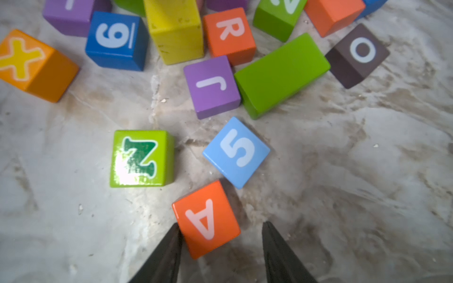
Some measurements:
From where the picture was taken, the block located at (206, 218) is about 3.4 inches away.
The horizontal and vertical correction to target the block located at (206, 218) is 0.4 inches left and 0.6 inches up.
